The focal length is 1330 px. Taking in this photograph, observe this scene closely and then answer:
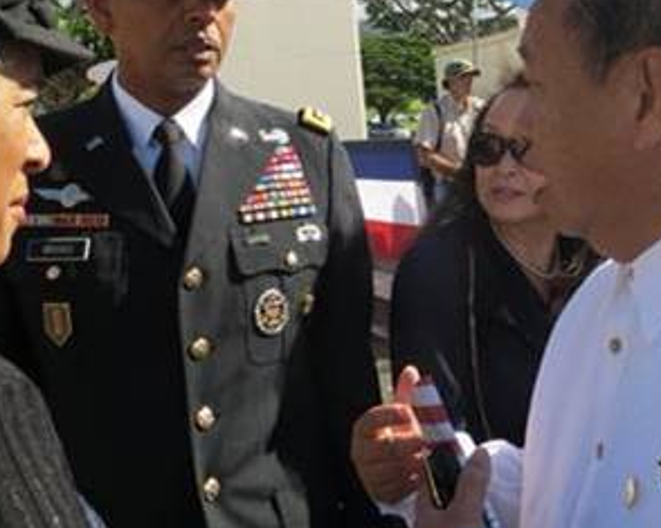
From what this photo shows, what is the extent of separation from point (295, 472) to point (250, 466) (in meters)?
0.09

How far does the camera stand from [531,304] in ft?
7.58

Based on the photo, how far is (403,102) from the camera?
359 centimetres

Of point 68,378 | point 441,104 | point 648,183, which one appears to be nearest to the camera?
point 648,183

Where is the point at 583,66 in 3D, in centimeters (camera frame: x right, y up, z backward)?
(28, 22, -147)

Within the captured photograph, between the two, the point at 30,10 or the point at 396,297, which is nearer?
the point at 30,10

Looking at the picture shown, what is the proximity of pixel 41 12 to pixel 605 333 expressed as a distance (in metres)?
0.77

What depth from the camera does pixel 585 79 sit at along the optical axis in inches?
58.1

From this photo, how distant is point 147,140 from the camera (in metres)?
2.15

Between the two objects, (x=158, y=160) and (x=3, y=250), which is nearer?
(x=3, y=250)

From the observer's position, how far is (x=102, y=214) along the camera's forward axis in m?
2.13

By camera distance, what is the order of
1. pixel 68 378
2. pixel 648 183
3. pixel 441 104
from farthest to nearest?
1. pixel 441 104
2. pixel 68 378
3. pixel 648 183

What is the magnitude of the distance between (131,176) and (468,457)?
28.4 inches

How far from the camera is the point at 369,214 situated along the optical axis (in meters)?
3.38

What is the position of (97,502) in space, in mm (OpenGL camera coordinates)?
(-364, -374, -2166)

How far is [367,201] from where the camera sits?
3353mm

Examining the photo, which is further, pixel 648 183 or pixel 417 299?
pixel 417 299

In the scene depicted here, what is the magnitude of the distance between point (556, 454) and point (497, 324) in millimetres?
640

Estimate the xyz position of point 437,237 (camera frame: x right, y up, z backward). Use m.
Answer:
(0.19, 0.05, -2.40)

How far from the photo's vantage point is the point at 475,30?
318cm

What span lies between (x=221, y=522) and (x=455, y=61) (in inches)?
63.9

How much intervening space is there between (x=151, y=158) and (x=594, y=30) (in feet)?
2.99

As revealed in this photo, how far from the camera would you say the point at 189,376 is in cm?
208
